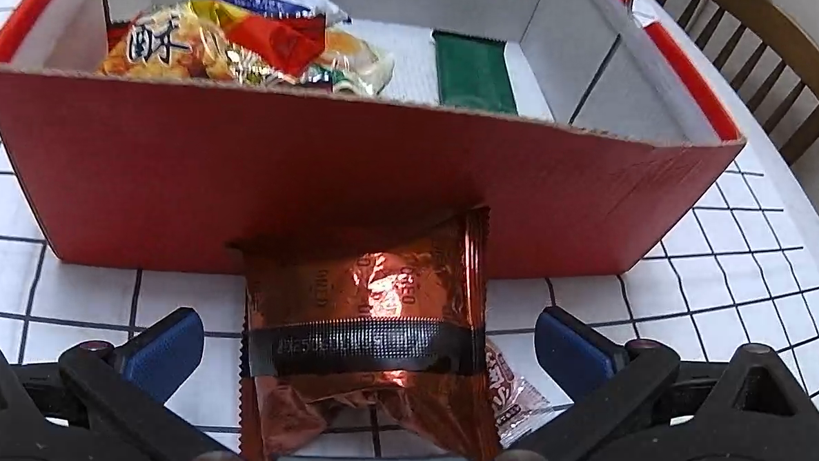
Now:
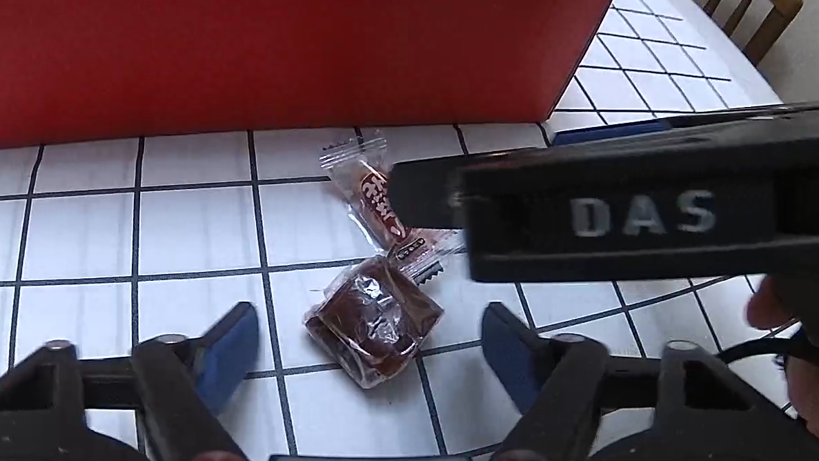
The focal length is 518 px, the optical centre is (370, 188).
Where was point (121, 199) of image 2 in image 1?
[231, 344]
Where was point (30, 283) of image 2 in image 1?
hidden
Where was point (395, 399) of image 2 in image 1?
out of view
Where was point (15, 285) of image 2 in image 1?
hidden
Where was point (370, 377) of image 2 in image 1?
out of view
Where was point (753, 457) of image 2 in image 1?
on the gripper
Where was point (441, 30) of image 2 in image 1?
[562, 216]
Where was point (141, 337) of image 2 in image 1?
out of view
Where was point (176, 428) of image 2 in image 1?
on the gripper
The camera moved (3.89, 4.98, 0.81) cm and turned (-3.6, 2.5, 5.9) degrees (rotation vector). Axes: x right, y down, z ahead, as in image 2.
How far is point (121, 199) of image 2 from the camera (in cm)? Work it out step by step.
In image 1: (231, 344)
Lens distortion: too large to triangulate
Depth by eye ≈ 18.2 cm
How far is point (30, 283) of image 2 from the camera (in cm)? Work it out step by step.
In image 1: hidden, so can't triangulate
Depth by eye ≈ 15.3 cm
